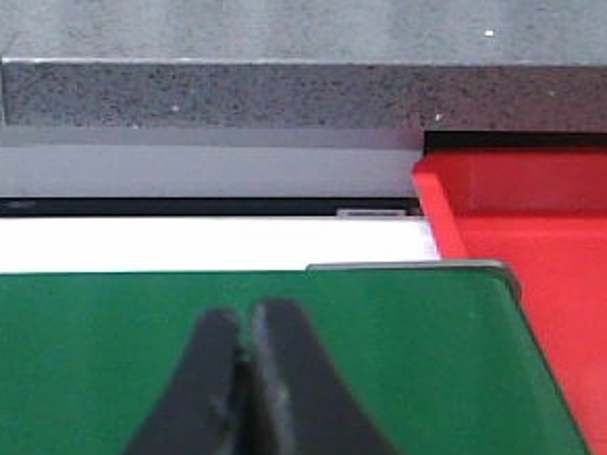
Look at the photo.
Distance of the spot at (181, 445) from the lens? 8.6 centimetres
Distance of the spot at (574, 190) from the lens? 56.3 centimetres
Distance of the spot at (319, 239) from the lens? 54.6 centimetres
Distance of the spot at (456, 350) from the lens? 34.5 centimetres
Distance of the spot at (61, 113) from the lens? 52.4 centimetres
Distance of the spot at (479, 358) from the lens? 34.2 centimetres
